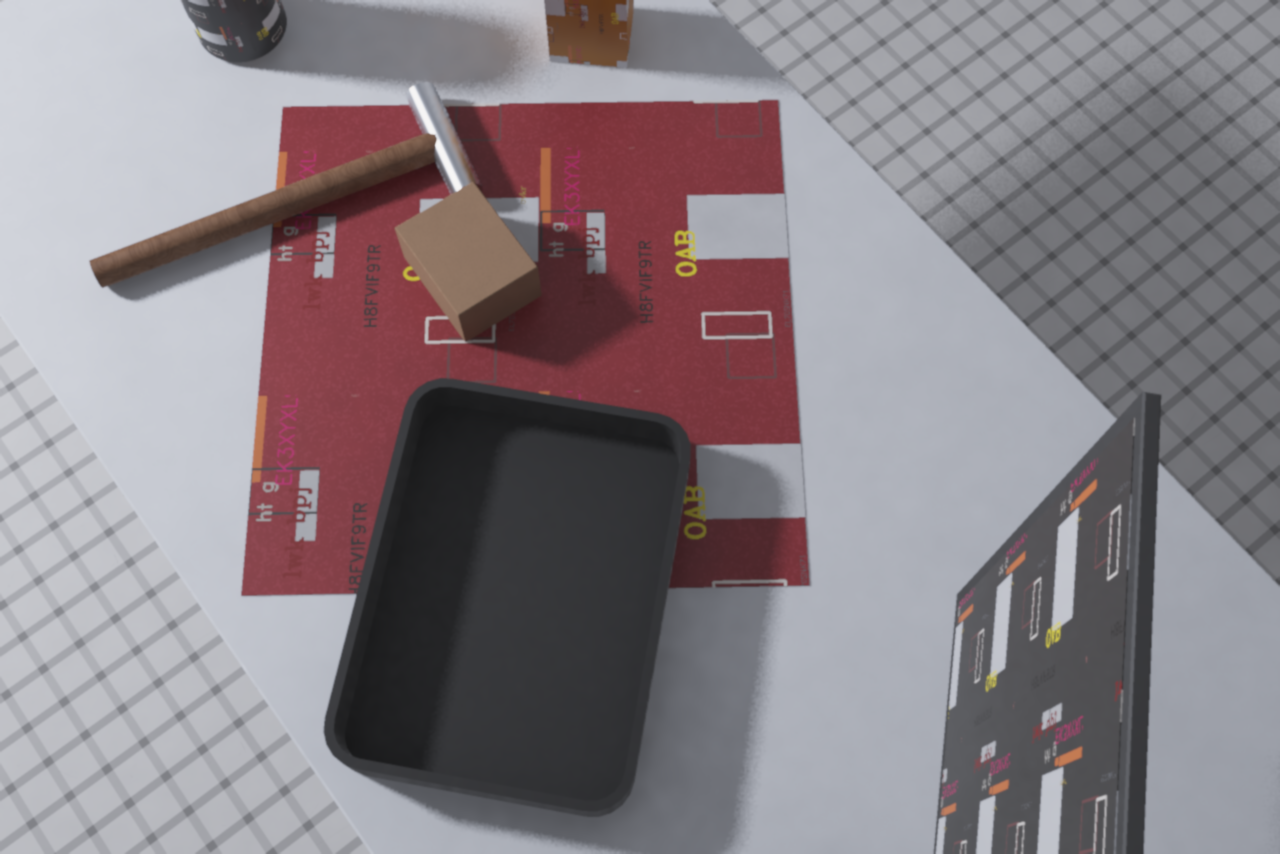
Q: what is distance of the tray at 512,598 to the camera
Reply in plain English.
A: About 41.2 in.
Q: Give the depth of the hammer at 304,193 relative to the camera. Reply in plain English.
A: Estimated at 45.1 in.
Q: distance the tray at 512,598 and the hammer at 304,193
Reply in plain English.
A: Roughly 15.2 in.
